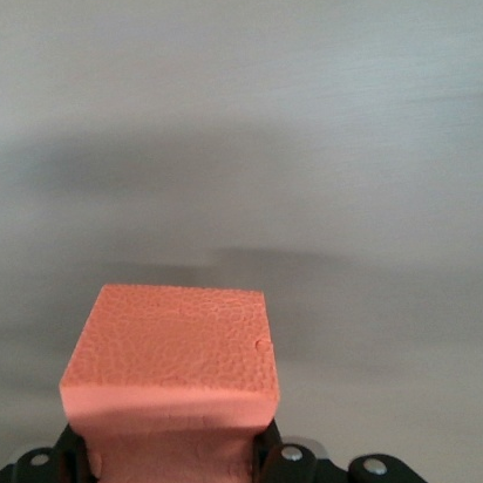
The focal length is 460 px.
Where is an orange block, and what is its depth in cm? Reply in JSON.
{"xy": [170, 382], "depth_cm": 12.4}
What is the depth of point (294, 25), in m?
0.19
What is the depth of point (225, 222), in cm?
21.9
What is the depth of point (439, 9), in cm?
18.6
